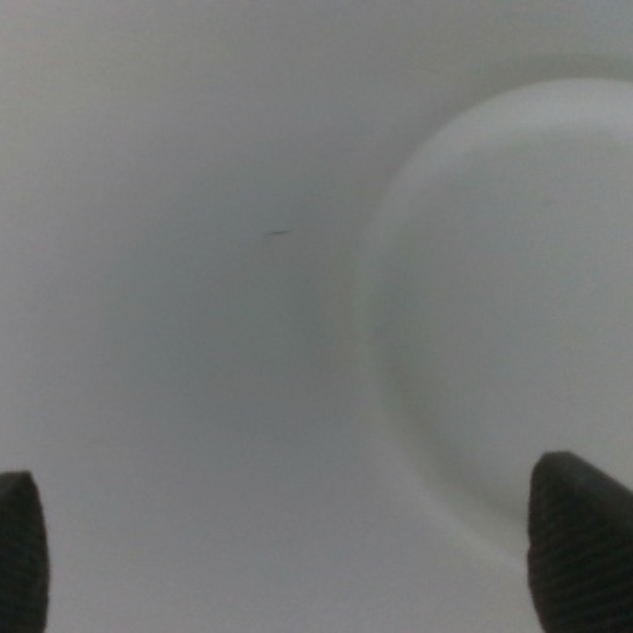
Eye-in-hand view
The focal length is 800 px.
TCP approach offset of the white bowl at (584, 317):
19.0 centimetres
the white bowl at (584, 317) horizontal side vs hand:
Right
